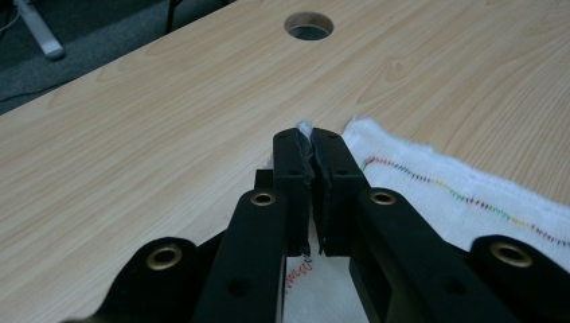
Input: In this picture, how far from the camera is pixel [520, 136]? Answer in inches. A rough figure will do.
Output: 9
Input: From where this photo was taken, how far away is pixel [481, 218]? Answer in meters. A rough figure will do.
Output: 0.19
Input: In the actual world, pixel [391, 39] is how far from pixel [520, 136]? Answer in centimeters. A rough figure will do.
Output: 14
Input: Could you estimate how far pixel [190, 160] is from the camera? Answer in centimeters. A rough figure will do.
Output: 21
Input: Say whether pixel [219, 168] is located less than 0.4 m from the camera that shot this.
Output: Yes
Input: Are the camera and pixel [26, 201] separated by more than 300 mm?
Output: No
